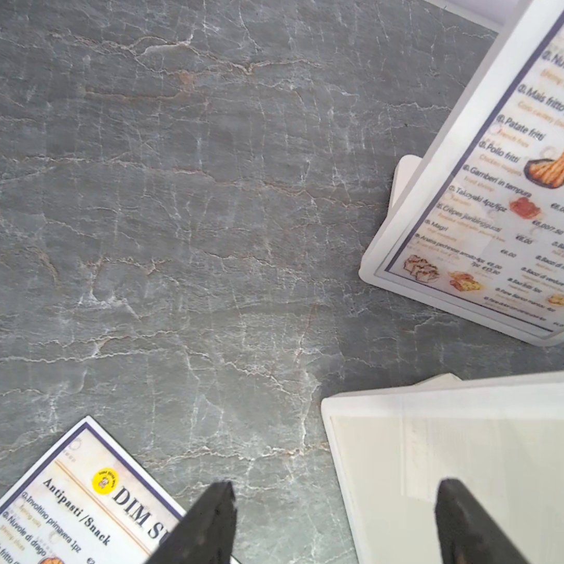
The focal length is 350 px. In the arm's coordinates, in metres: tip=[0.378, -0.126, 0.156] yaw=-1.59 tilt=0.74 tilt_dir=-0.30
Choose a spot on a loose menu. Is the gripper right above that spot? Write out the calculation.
Loose menu: pixel (68, 537)
Going straight down, the gripper lands at: (275, 439)
Offset right in the image ≈ -0.113 m
Offset up in the image ≈ -0.045 m
Image right, in the arm's axes = (cos(yaw), sin(yaw)) = (cos(-1.59), sin(-1.59)) = (-0.019, -1.000)
Image up, in the arm's axes = (-sin(yaw), cos(yaw)) = (1.000, -0.019)
Move = offset right × image right + offset up × image up = -0.113 × (-0.019, -1.000) + (-0.045) × (1.000, -0.019) = (-0.043, 0.114) m
New position = tip + move = (0.378, -0.126) + (-0.043, 0.114) = (0.335, -0.012) m
Length of the move = √((-0.043)² + 0.114²) = 0.122 m
Lined up (within 0.02 m)? 0.122 ≥ 0.02, so no
